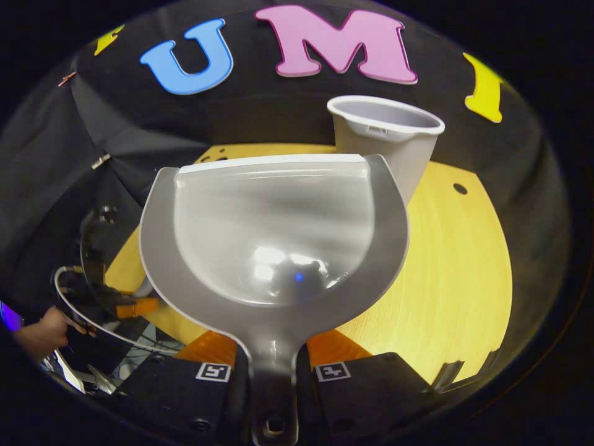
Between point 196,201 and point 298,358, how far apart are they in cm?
15.8

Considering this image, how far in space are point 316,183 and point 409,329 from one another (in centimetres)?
33.6

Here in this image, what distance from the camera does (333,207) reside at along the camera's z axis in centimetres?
16.5

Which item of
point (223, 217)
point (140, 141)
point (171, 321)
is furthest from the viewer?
point (140, 141)

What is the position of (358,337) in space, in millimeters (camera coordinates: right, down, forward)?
(116, 223, 280)

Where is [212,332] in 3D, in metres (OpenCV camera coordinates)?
(-0.049, 0.076, 0.095)

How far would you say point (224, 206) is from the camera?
0.160 meters

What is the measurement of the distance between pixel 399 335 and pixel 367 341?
0.202ft

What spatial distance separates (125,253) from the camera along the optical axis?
438 millimetres

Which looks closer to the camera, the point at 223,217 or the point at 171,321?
the point at 223,217

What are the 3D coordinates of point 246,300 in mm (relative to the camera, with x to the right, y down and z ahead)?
(-38, 69, 141)

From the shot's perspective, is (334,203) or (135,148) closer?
(334,203)

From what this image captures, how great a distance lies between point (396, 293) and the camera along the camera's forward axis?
32.1 centimetres

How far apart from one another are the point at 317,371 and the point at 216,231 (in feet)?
0.460

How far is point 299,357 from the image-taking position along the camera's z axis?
3.15 inches

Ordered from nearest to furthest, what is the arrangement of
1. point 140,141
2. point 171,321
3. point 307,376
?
point 307,376 → point 171,321 → point 140,141

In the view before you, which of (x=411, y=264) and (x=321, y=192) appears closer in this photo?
(x=321, y=192)

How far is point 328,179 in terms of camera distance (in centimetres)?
16.3

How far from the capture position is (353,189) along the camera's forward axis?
0.545 ft

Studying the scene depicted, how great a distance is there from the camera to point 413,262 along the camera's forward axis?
1.165 feet

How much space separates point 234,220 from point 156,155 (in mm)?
629

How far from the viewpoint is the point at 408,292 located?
316mm
